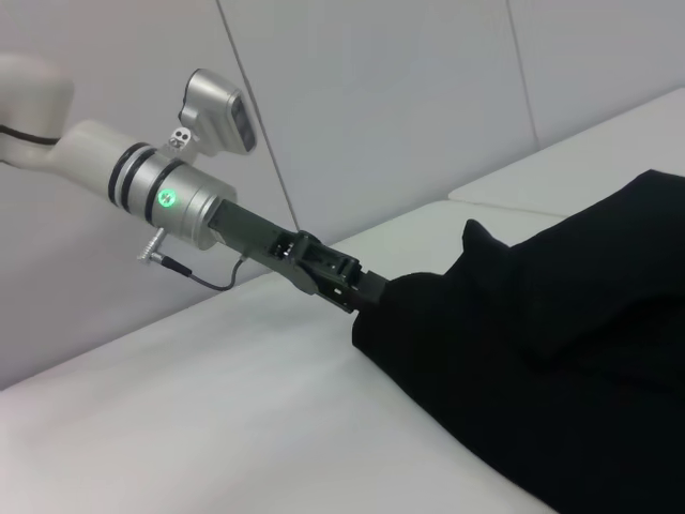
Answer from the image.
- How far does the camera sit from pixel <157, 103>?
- Approximately 72.7 centimeters.
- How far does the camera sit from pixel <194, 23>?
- Approximately 72.6 centimeters.
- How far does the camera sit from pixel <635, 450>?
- Approximately 32.4 centimeters.
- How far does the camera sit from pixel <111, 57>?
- Approximately 70.0 centimeters.
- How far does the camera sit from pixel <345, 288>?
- Approximately 50.4 centimeters.
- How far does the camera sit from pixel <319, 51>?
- Approximately 78.7 centimeters.
